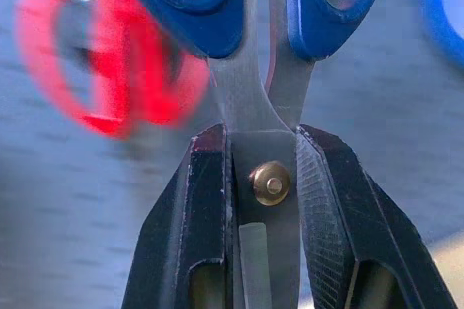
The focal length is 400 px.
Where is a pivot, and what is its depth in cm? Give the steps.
Location: (270, 182)
Endpoints: (266, 162), (276, 204)
Size in the image = √((276 − 266)² + (204 − 162)²) = 43 px
Actual size ≈ 1.0 cm
Distance = focal length × actual size / size in the image = 400 × 1.0 / 43 = 9.3 cm
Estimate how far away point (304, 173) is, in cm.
8.8
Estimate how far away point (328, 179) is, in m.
0.074
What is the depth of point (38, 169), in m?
0.268
